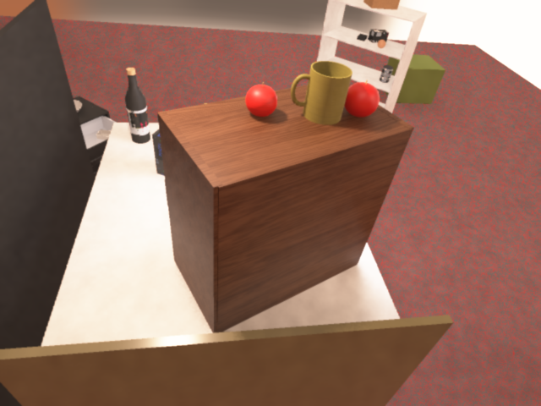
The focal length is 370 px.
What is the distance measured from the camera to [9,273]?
1.03m

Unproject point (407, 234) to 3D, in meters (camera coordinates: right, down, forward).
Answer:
(0.980, 0.226, 2.647)

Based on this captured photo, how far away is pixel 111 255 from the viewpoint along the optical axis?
3.630 ft

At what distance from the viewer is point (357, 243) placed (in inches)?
42.42

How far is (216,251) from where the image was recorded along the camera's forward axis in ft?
2.43

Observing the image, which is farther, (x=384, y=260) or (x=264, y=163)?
(x=384, y=260)

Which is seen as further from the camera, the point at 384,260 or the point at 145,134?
the point at 384,260

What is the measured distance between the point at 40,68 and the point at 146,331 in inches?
37.65

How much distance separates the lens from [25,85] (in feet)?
3.76

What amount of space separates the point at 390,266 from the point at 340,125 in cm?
180.1

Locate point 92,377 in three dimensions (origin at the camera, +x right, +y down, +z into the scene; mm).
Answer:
(-372, 365, 775)

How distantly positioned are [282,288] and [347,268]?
259mm

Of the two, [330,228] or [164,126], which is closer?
[164,126]

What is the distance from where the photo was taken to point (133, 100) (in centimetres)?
141.6

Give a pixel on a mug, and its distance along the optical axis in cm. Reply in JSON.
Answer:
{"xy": [324, 91], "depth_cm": 77.2}

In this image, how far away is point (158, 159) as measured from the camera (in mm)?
1360

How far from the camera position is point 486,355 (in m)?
2.01

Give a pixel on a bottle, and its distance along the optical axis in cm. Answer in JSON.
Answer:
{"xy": [136, 110], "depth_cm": 144.2}

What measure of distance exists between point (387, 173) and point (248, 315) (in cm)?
51.2
